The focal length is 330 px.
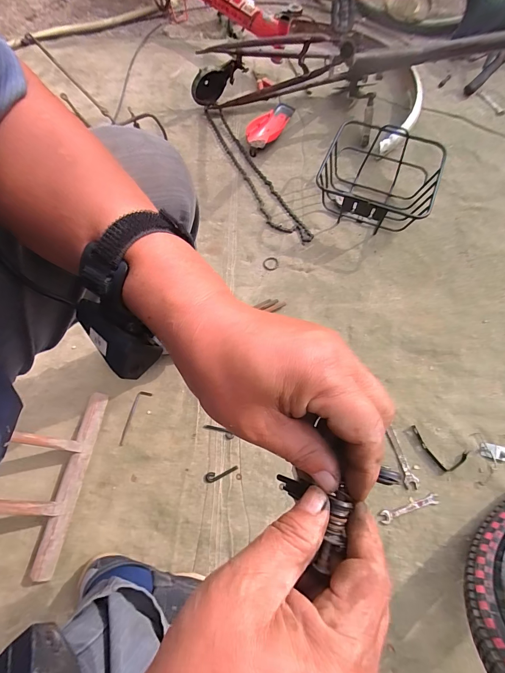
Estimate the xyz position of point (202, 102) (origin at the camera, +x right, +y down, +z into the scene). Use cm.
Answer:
(-14.7, -68.8, 95.4)

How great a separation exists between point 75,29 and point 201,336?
1.58m

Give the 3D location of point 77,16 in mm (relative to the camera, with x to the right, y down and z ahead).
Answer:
(-644, -1179, 1196)

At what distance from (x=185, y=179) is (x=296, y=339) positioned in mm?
248

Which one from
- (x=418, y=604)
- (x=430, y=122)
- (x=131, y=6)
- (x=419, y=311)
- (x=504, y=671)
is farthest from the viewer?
(x=131, y=6)

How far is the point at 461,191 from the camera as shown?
0.81m

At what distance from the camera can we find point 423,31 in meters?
0.97

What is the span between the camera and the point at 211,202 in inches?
33.92

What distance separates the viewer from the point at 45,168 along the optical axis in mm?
202

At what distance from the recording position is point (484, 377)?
67.9cm

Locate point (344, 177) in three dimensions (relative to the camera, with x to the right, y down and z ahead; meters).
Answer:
(0.239, -0.414, 0.843)

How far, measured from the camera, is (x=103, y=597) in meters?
0.42

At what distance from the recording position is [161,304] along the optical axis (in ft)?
0.60

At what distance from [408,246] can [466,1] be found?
0.81 metres

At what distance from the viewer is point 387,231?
2.564 feet

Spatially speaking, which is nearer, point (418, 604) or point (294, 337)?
point (294, 337)

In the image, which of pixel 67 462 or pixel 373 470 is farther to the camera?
pixel 67 462

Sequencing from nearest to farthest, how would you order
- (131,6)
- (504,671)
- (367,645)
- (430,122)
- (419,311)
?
(367,645)
(504,671)
(419,311)
(430,122)
(131,6)

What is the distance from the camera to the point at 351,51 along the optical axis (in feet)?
1.91

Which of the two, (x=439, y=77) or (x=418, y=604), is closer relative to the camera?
(x=418, y=604)

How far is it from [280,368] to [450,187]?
0.90 metres

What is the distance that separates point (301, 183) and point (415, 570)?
34.08 inches

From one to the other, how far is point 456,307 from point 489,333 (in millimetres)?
85
